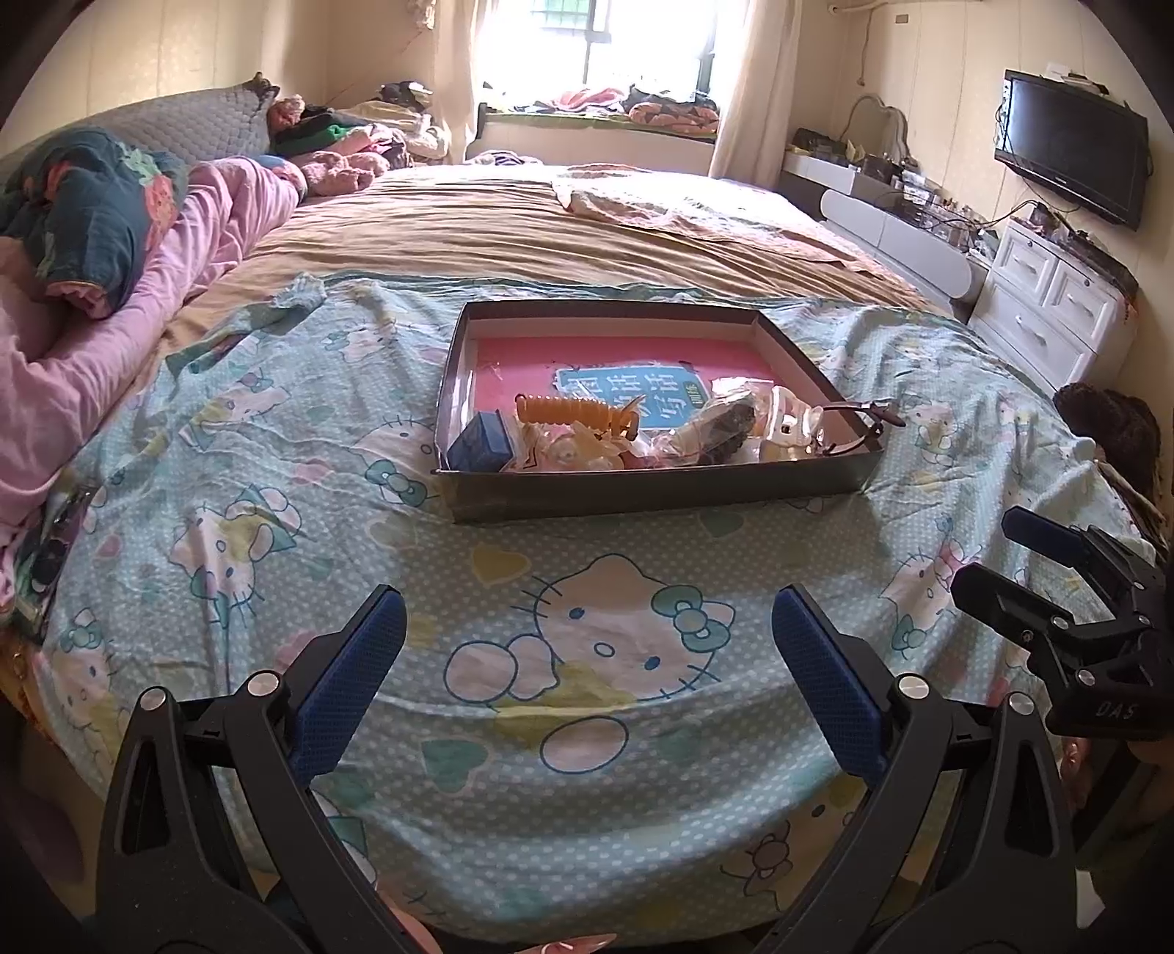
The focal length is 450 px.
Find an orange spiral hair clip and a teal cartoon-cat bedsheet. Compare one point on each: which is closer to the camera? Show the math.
Orange spiral hair clip: pixel (621, 422), depth ≈ 26.8 cm
Teal cartoon-cat bedsheet: pixel (588, 743), depth ≈ 16.6 cm
Depths: 16.6 < 26.8
Closer: teal cartoon-cat bedsheet
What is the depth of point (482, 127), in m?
2.115
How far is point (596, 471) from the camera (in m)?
0.237
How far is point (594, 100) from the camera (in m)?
2.241
